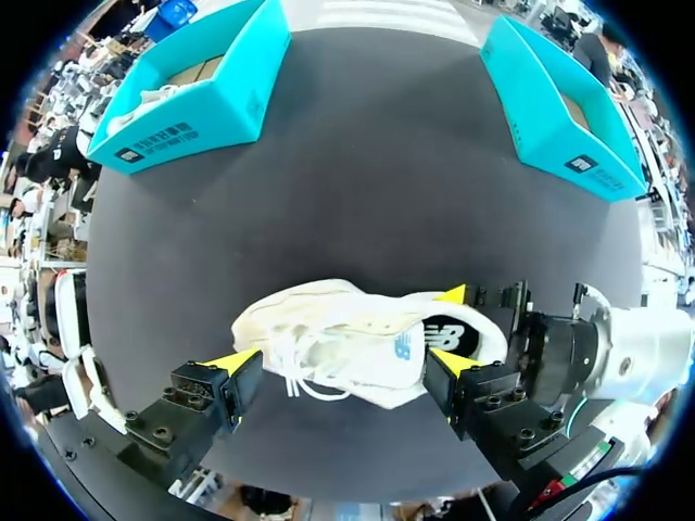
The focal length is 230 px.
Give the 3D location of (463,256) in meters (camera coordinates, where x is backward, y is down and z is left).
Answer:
(-0.268, -0.012, -0.151)

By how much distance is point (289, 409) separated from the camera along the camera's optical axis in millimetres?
278

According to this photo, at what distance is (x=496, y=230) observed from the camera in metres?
0.27

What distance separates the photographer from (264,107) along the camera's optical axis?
280 mm

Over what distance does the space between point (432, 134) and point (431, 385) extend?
1.032ft

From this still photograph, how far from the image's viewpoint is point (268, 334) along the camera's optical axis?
202 millimetres

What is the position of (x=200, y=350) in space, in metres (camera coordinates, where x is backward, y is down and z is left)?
(-0.288, 0.131, 0.225)

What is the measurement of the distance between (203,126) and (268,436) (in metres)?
0.47

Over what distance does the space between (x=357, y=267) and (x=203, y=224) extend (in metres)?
0.23

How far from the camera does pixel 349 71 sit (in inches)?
11.13

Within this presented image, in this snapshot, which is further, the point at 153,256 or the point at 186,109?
the point at 153,256

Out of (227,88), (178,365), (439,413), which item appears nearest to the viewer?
(227,88)

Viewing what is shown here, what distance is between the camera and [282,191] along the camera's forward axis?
0.28 meters

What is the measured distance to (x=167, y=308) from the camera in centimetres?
29.4

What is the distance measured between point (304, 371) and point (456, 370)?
0.14m

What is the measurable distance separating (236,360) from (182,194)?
33.6 centimetres

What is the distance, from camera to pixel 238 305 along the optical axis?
28.5 centimetres

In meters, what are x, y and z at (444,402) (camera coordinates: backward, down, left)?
(-0.081, 0.059, -0.043)

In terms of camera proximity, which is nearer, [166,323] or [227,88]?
[227,88]

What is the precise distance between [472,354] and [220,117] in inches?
16.38

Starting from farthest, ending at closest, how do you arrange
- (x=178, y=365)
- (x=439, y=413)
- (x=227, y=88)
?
(x=178, y=365) → (x=439, y=413) → (x=227, y=88)

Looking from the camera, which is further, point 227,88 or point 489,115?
point 489,115

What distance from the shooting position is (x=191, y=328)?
0.29 meters
